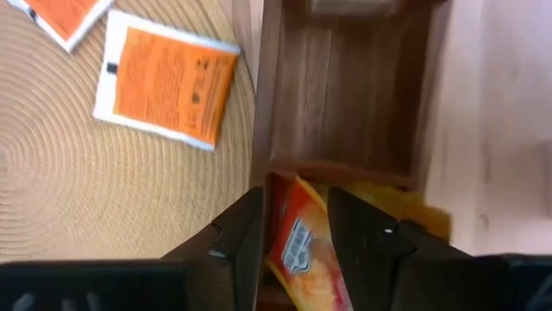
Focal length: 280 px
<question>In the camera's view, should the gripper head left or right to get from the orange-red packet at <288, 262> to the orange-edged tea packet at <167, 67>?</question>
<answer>Left</answer>
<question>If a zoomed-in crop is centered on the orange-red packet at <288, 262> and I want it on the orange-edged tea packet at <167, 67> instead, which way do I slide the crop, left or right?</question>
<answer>Left</answer>
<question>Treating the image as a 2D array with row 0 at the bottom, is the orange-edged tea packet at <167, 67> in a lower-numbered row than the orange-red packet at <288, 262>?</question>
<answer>No</answer>
